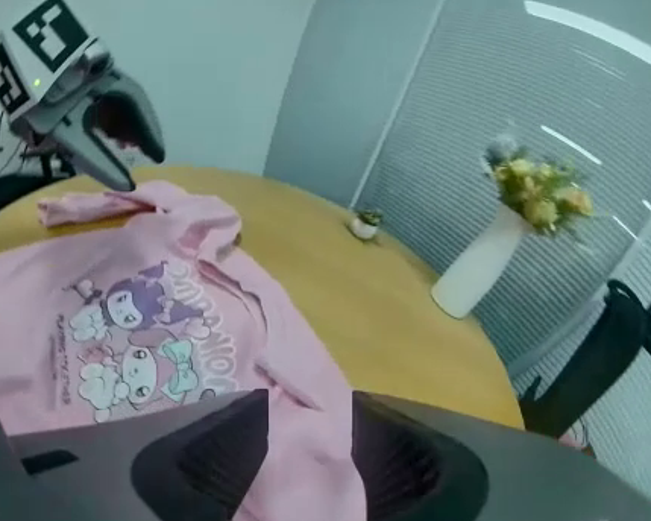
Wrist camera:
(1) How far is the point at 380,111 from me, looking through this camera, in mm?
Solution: Its depth is about 1052mm.
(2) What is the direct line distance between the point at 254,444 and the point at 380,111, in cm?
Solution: Roughly 131.7cm.
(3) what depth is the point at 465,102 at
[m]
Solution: Looks like 0.762m.
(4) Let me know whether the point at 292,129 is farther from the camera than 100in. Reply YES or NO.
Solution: NO
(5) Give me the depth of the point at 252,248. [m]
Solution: Close to 0.358m.
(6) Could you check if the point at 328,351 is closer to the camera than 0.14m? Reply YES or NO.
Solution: NO
